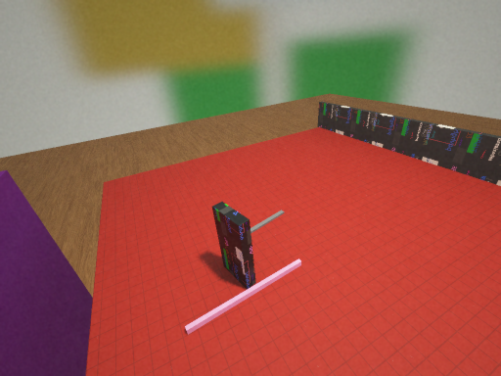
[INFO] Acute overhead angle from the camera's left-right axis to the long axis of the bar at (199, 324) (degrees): 32 degrees
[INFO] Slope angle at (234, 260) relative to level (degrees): 90 degrees
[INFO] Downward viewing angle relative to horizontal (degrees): 30 degrees
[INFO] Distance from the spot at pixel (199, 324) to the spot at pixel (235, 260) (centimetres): 12 cm
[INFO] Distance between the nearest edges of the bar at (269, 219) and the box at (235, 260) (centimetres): 6 cm
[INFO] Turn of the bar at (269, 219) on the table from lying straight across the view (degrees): 39 degrees
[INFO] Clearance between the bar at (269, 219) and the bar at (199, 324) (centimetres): 13 cm
